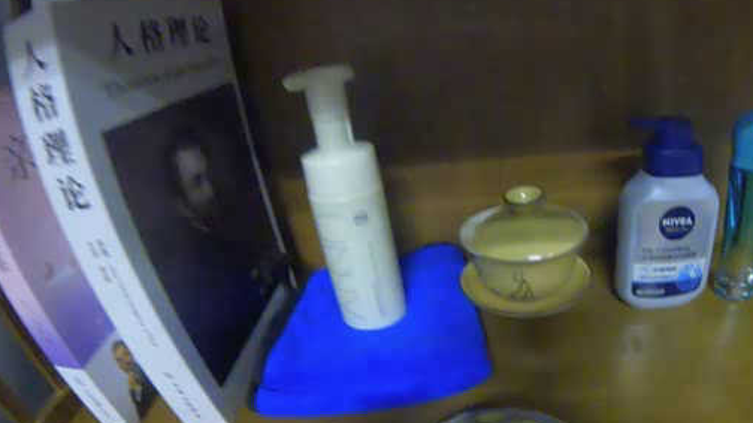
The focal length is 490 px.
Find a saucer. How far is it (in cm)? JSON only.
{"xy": [528, 308], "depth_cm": 29.9}
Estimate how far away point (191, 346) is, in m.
0.23
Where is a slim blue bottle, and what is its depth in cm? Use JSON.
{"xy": [752, 208], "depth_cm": 26.0}
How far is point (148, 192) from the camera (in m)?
0.21
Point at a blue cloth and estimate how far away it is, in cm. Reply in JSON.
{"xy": [372, 356], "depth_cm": 26.3}
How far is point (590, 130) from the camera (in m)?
0.33
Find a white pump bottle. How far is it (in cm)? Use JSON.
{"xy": [353, 215], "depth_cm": 27.2}
